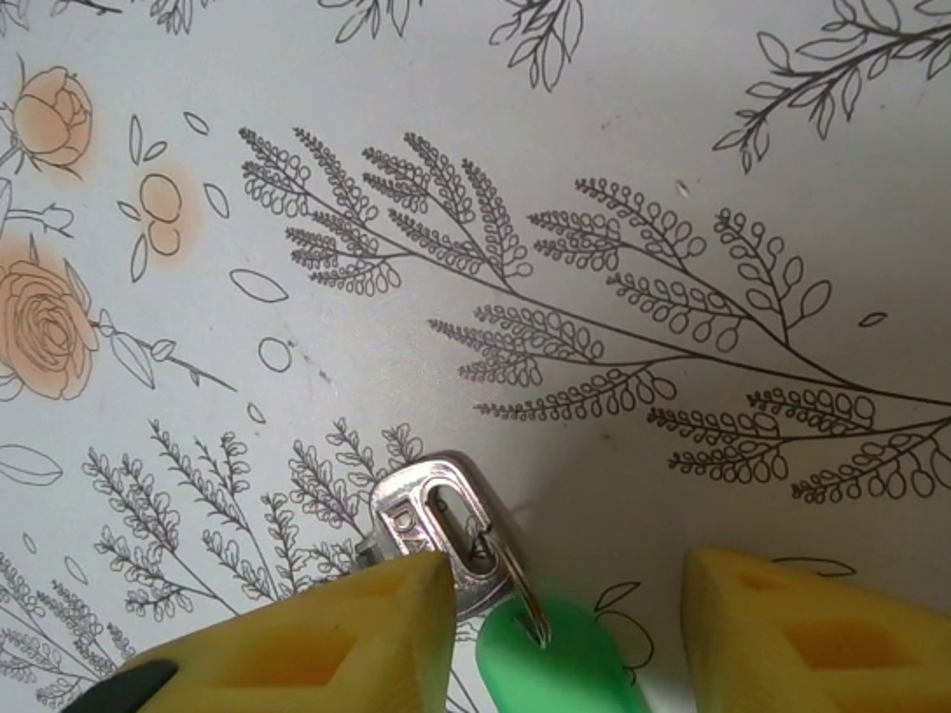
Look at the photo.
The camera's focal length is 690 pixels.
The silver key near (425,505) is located 1.0 inches from the end effector's fingertips.
